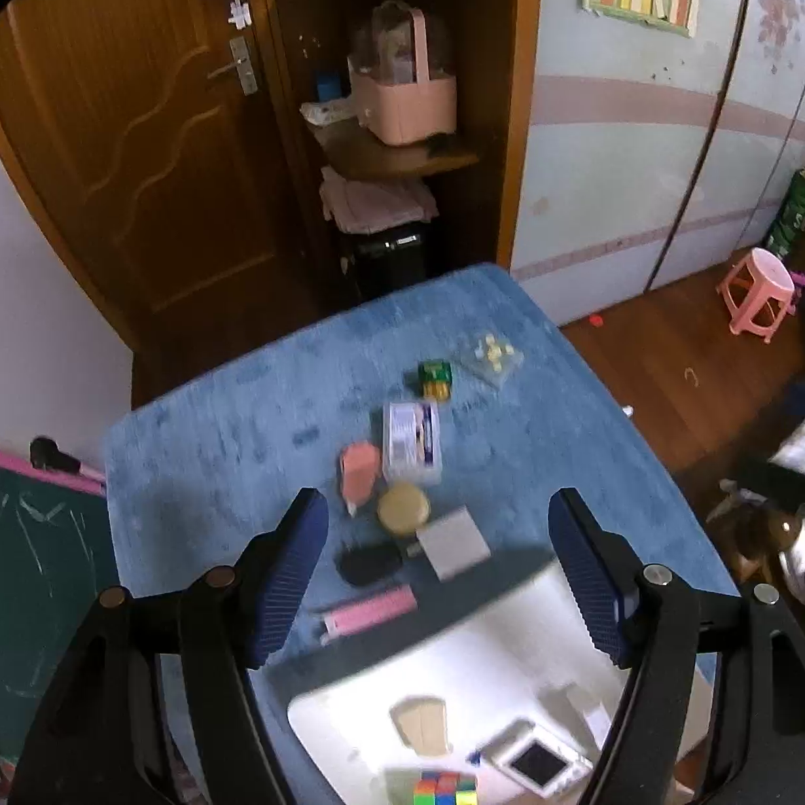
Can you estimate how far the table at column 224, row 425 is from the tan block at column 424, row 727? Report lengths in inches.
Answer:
16.0
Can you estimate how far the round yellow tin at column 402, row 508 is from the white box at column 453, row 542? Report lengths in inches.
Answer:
2.5
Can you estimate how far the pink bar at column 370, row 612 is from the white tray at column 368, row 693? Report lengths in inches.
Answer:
3.5
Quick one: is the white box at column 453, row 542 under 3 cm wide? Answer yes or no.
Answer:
No
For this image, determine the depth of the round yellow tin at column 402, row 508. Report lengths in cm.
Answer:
38.8
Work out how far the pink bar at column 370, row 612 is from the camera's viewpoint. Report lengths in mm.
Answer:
331
